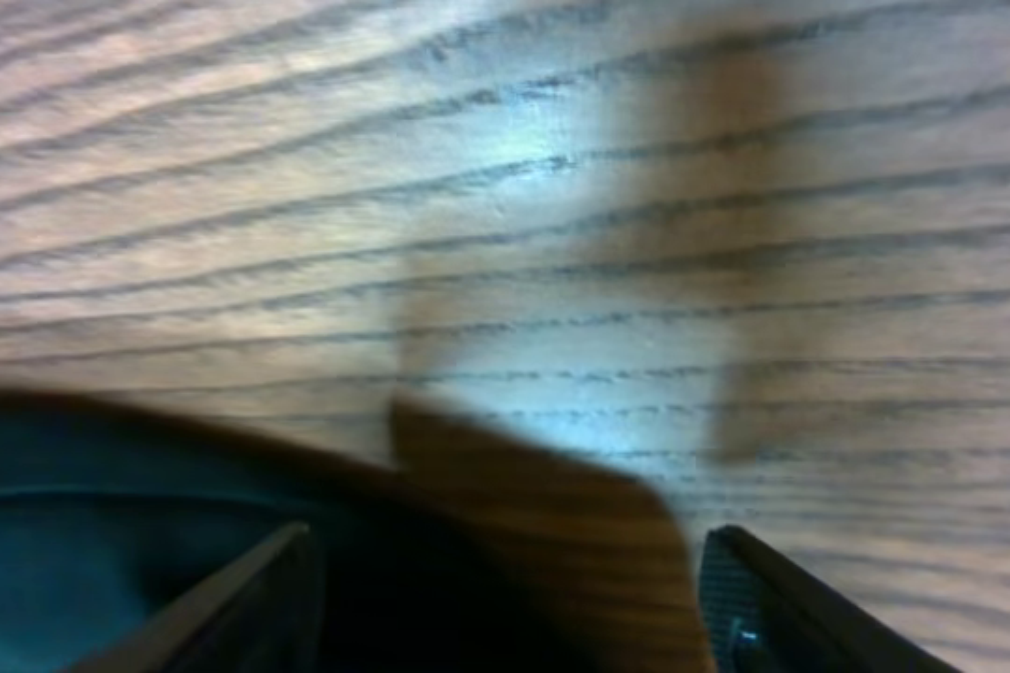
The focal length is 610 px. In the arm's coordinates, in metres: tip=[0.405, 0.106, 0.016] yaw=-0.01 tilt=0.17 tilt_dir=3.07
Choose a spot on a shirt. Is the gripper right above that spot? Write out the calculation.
Shirt: at (70, 543)
Spot straight below the gripper: (531, 467)
Error right in the image ≈ -0.106 m
Error up in the image ≈ -0.031 m
Image right, in the arm's axes = (cos(yaw), sin(yaw)) = (cos(-0.01), sin(-0.01)) = (1.000, -0.010)
Image up, in the arm's axes = (-sin(yaw), cos(yaw)) = (0.010, 1.000)
Move = error right × image right + error up × image up = -0.106 × (1.000, -0.010) + (-0.031) × (0.010, 1.000) = (-0.106, -0.030) m
Goal = tip + move = (0.405, 0.106) + (-0.106, -0.030) = (0.299, 0.076) m
Distance to move = √((-0.106)² + (-0.030)²) = 0.110 m
Lined up (within 0.02 m)? 0.110 ≥ 0.02, so no
